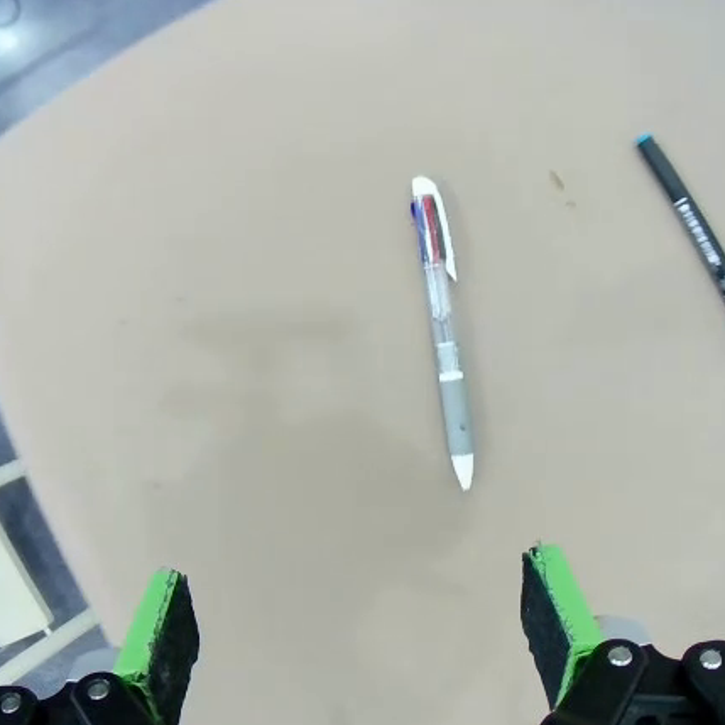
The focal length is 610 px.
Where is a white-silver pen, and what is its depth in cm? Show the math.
Position in the image: (443, 342)
Edge pixels: (424, 177), (471, 485)
Size in the image = √((471 − 424)² + (485 − 177)²) = 312 px
Real size ≈ 14.2 cm
Distance = focal length × real size / size in the image = 610 × 14.2 / 312 = 27.8 cm
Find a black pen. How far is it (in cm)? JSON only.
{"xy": [712, 256], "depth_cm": 24.3}
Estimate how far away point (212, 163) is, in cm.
28.3
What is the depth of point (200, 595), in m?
0.311
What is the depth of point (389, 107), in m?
0.267
